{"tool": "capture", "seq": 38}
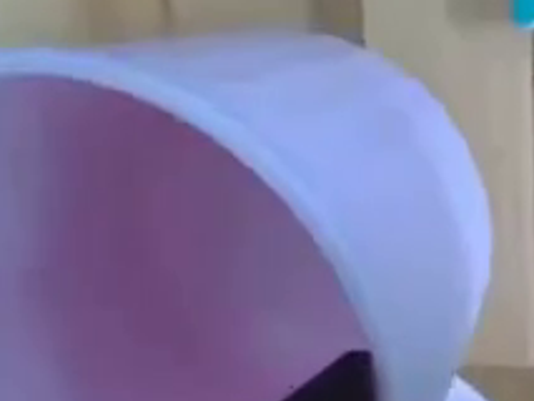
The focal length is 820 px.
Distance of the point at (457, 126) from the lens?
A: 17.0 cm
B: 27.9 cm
A
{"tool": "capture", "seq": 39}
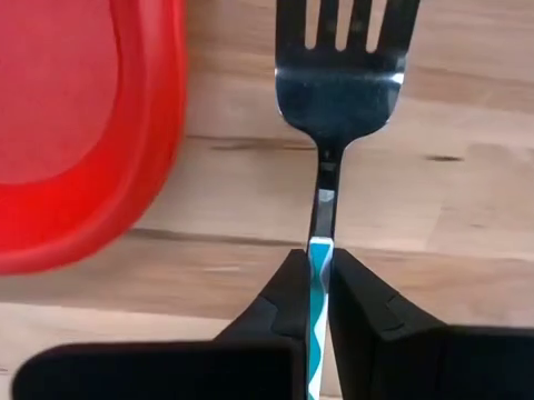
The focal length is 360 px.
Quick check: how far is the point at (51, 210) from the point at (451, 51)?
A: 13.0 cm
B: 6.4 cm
A
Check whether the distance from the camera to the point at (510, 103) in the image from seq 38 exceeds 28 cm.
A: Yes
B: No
B
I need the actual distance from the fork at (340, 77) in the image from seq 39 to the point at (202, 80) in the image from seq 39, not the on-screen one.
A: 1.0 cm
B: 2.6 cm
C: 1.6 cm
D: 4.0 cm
D
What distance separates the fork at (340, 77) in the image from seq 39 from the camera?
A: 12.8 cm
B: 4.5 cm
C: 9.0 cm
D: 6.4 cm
C
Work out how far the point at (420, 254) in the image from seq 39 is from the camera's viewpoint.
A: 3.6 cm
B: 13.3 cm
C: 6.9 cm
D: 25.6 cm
B
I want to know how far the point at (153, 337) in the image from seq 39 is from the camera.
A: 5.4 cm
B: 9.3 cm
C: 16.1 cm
C
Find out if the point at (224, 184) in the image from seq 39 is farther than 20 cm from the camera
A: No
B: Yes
A
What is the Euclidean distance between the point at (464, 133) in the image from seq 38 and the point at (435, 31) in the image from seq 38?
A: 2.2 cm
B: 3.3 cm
A
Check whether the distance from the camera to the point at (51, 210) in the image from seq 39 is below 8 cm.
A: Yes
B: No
B
